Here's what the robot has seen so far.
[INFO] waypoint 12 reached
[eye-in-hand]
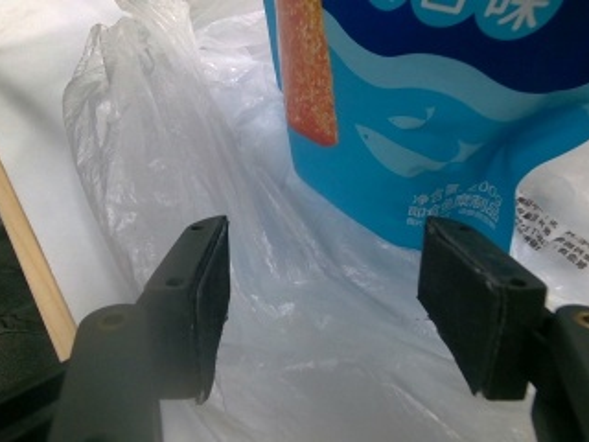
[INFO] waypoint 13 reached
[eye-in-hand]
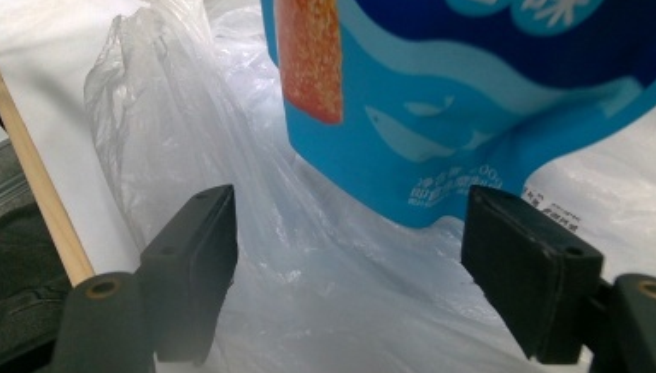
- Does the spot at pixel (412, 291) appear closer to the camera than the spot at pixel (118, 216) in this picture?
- Yep
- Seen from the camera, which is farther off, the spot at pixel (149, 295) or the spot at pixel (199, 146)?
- The spot at pixel (199, 146)
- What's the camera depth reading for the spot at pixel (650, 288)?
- Approx. 2.5 in
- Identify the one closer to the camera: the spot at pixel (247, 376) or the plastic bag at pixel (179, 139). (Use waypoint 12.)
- The spot at pixel (247, 376)
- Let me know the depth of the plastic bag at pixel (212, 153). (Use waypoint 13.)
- Approx. 8.0 in
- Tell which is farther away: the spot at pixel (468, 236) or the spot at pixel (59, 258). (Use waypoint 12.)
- The spot at pixel (59, 258)
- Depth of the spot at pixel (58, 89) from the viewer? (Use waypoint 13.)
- Approx. 10.2 in
